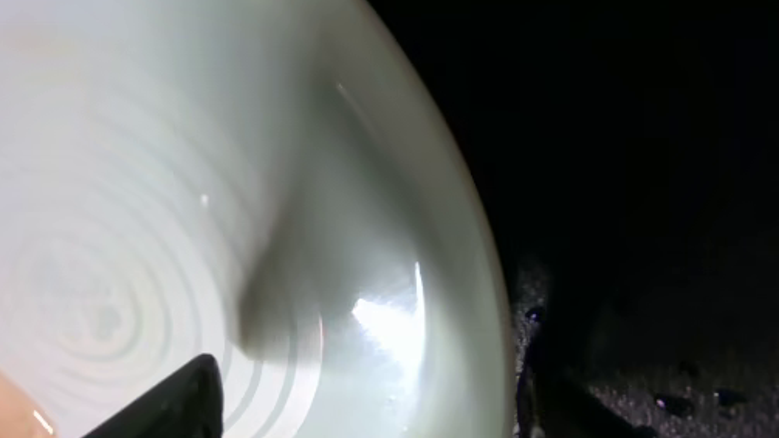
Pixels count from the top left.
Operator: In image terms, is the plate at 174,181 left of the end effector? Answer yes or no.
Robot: Yes
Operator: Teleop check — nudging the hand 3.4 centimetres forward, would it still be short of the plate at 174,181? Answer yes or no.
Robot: No
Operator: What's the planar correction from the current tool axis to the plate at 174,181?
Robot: Left by 3.5 centimetres, then up by 3.8 centimetres
